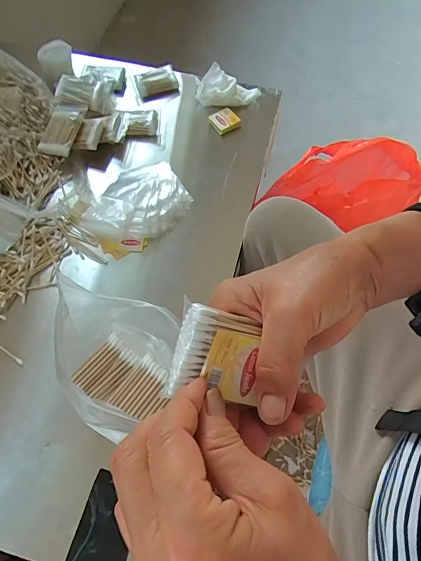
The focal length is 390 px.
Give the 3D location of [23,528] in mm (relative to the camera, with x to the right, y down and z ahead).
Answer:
(-205, 271, 426)

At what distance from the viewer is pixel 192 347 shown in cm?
21.8

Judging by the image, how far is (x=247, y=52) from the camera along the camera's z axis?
1552 mm

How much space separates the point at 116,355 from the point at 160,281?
0.572ft

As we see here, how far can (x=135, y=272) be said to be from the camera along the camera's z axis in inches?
21.37

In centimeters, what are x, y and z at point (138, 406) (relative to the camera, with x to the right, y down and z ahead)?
(-6.4, 11.3, 35.0)

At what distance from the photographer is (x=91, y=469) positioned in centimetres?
44.8

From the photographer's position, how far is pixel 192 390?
20.1 cm

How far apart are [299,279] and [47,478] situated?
397mm

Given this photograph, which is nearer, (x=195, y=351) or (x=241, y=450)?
(x=241, y=450)

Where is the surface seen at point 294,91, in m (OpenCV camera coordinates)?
(0.297, -0.667, 1.373)

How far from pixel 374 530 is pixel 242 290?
266mm

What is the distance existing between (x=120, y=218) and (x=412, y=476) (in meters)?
0.461

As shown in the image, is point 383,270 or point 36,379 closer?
point 383,270

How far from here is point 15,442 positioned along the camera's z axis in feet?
1.517

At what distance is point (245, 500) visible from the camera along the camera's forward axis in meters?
0.170

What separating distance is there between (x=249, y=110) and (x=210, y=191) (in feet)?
0.641

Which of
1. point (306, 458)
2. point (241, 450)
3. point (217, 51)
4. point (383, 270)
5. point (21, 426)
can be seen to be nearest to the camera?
point (241, 450)

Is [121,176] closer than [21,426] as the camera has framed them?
No

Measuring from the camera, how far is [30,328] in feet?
1.715

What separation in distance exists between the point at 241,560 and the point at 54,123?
68.4 centimetres

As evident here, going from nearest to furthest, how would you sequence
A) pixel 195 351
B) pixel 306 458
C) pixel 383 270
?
pixel 195 351
pixel 383 270
pixel 306 458

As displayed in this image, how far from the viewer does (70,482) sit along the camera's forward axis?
44.2 cm
